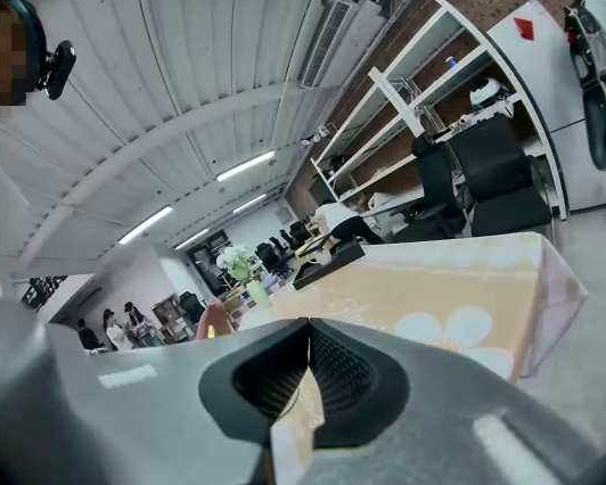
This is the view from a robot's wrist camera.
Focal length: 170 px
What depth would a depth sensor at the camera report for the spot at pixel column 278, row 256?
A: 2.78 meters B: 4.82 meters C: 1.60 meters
B
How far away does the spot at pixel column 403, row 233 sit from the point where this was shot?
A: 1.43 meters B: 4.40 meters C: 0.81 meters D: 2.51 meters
A
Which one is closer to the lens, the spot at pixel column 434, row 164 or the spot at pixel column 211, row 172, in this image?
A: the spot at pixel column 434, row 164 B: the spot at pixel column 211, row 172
A
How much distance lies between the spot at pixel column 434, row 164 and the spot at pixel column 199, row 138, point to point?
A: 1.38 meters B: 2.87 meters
B
